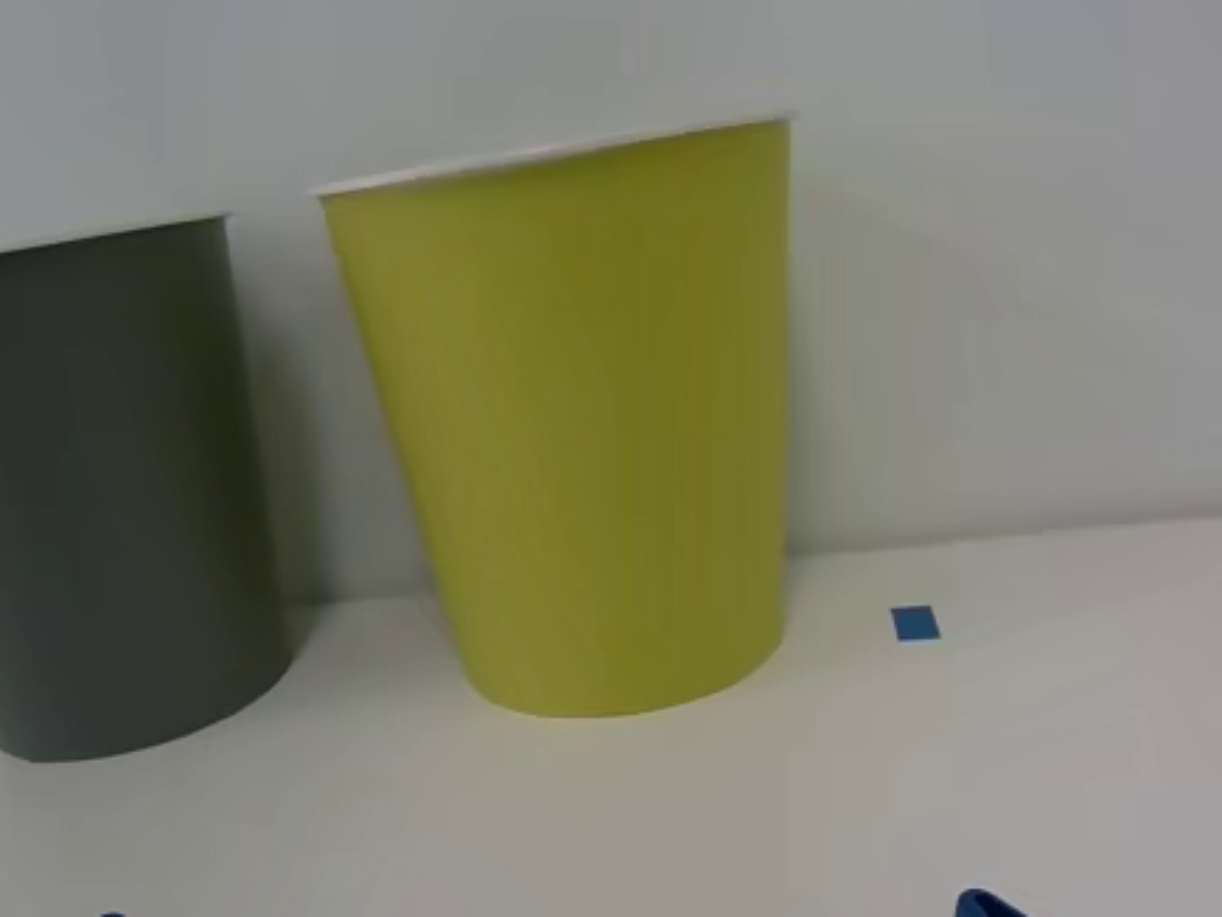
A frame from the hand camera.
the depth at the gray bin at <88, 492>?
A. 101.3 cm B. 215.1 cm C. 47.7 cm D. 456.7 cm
C. 47.7 cm
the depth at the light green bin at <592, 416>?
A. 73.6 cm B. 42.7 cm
B. 42.7 cm
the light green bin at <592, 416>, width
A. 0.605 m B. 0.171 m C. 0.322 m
B. 0.171 m
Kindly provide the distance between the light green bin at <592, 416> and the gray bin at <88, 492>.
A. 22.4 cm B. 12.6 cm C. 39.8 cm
A. 22.4 cm
